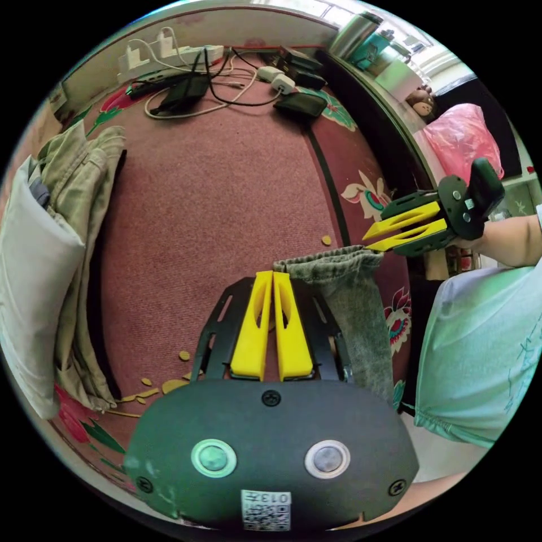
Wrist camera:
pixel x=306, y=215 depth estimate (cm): 31.6
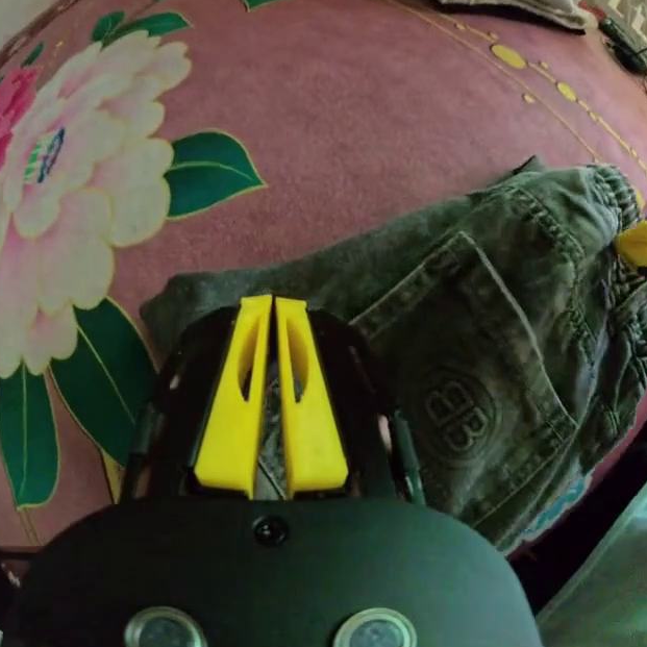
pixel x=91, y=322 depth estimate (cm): 31.5
